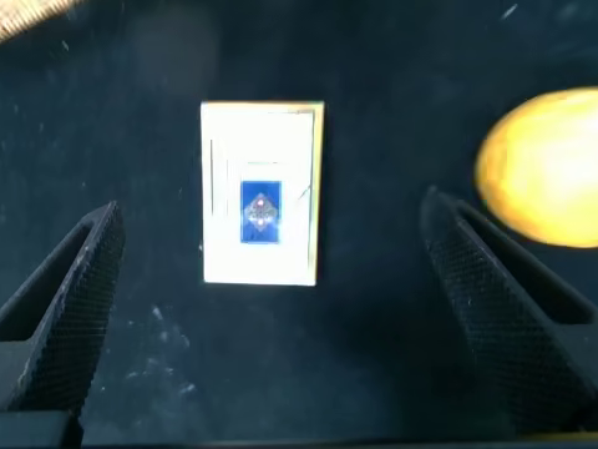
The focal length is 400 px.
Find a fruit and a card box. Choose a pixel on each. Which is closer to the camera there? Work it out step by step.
Fruit: pixel (564, 168), depth: about 16.2 cm
Card box: pixel (261, 193), depth: about 21.0 cm
Compare the depths: 16.2 < 21.0
Answer: fruit
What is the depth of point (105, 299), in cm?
10.3
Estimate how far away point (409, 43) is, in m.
0.204
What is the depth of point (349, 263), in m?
0.233
